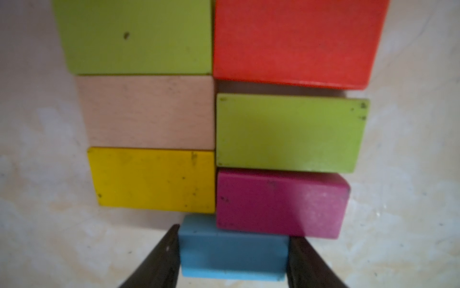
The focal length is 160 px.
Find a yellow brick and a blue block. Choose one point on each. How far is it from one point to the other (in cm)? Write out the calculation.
Yellow brick: pixel (139, 178), depth ≈ 7.7 cm
Blue block: pixel (219, 254), depth ≈ 8.5 cm
Offset across the image ≈ 5.4 cm
Depth offset = 8.5 - 7.7 = 0.8 cm
Distance = √(offset across the image² + depth offset²) = √(5.4² + 0.8²) = 5.5 cm
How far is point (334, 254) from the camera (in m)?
0.10
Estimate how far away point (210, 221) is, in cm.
8.9
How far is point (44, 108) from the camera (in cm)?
8.6
